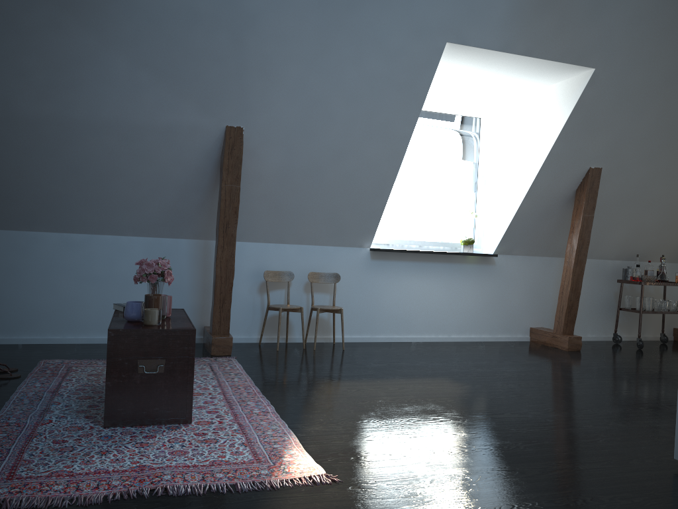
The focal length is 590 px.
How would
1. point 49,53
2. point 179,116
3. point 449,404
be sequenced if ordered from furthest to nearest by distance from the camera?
point 179,116 → point 49,53 → point 449,404

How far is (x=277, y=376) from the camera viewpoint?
422 cm

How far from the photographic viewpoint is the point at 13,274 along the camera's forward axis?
4921mm

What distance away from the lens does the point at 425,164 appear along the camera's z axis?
2251 cm

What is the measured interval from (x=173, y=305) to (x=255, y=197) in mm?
1234

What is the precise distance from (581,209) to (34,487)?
5.33 m

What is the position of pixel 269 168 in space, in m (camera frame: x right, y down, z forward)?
(-0.60, -0.73, 5.03)

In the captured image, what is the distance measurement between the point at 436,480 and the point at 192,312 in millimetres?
3461

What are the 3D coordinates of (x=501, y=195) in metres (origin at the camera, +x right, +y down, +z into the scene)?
(1.74, -0.63, 6.29)

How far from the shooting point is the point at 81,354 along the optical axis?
183 inches

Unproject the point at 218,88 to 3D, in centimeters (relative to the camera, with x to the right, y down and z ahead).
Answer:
(-92, -126, 445)

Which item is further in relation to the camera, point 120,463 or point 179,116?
point 179,116

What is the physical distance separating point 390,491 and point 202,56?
3.29 meters

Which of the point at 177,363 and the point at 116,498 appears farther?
the point at 177,363

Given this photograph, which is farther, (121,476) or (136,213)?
(136,213)

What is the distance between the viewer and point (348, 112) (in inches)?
190

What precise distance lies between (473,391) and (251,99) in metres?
2.73

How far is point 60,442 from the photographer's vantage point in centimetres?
266

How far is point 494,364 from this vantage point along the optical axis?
5059mm

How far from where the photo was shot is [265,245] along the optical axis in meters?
5.60

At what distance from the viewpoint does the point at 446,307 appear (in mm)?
6235

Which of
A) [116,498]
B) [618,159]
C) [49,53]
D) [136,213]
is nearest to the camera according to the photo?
[116,498]

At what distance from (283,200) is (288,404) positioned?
229cm
